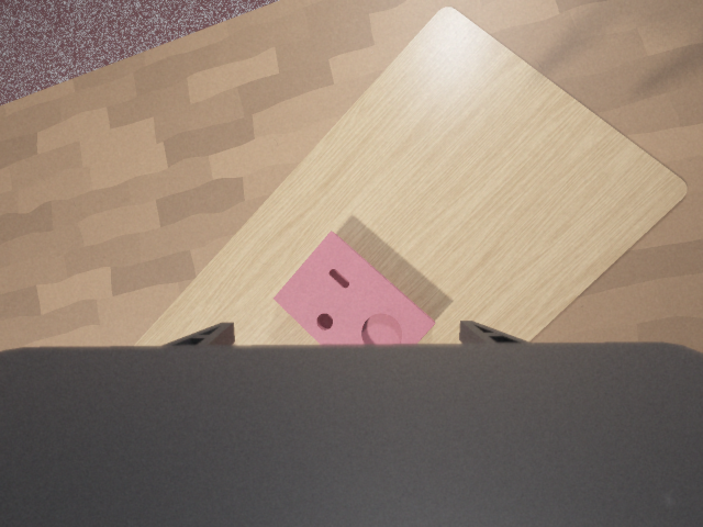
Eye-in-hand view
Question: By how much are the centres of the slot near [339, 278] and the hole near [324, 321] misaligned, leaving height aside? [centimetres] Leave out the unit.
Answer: 5

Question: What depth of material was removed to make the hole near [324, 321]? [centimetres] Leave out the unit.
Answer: 1

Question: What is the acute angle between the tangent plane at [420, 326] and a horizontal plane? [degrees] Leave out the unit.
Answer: 0

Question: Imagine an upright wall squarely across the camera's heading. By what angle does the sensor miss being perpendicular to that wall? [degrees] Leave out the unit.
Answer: 11

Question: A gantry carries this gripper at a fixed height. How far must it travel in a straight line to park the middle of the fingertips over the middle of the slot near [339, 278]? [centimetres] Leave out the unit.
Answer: 5

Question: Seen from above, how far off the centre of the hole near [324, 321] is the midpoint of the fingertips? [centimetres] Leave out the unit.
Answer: 6

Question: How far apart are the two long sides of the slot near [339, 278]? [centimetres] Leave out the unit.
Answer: 1

